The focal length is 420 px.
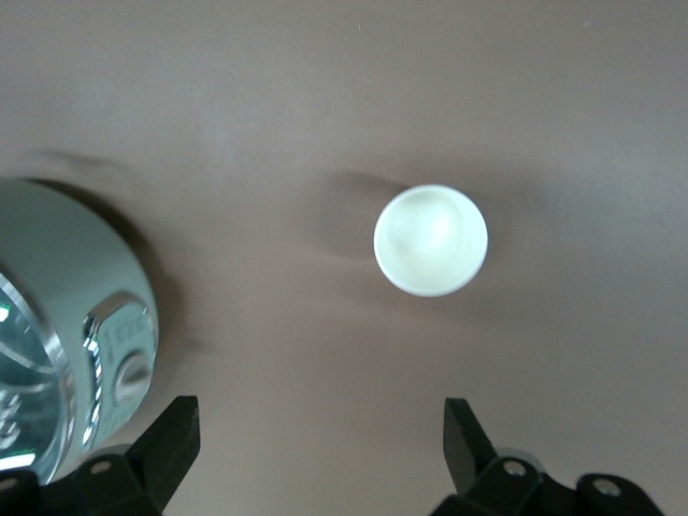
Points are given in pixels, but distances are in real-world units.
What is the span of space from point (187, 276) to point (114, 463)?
0.297 meters

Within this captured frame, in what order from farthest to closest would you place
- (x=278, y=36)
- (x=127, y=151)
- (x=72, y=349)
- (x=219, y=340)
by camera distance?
1. (x=219, y=340)
2. (x=127, y=151)
3. (x=278, y=36)
4. (x=72, y=349)

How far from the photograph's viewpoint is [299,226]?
0.370 metres

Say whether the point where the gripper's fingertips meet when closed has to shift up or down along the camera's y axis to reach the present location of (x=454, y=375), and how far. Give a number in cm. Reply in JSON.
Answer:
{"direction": "down", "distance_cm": 4.7}

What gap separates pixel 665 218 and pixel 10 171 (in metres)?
0.577

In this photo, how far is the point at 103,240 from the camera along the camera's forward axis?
0.337 metres

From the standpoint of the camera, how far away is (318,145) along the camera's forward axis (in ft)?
1.157

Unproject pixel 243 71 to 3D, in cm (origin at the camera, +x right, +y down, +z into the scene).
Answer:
(-8.5, -15.7, 34.0)

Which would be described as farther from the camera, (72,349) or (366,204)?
(366,204)

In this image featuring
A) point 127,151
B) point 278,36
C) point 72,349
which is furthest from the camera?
point 127,151

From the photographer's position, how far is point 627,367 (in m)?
0.390

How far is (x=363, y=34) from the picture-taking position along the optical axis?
33.0cm

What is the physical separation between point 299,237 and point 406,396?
0.187 metres

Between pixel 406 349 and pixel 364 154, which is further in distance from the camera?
pixel 406 349

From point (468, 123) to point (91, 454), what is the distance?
0.423 metres

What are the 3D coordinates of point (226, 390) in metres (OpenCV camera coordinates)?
(-0.121, 0.128, 0.415)

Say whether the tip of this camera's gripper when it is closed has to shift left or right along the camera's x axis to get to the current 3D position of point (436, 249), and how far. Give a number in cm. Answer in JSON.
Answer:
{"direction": "right", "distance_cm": 7.6}

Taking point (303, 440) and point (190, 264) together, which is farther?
point (303, 440)

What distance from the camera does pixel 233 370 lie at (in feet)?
1.343

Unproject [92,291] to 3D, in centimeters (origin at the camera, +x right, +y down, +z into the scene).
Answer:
(-18.4, 2.1, 30.0)

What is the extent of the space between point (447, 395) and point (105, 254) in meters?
0.329

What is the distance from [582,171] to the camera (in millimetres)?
348

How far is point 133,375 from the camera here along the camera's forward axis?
12.61 inches

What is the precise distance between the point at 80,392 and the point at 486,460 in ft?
0.914

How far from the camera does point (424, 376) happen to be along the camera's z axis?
1.318 ft

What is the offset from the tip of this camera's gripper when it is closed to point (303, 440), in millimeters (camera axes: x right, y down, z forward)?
(-34, 120, 261)

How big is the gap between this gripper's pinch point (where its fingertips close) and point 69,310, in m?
0.210
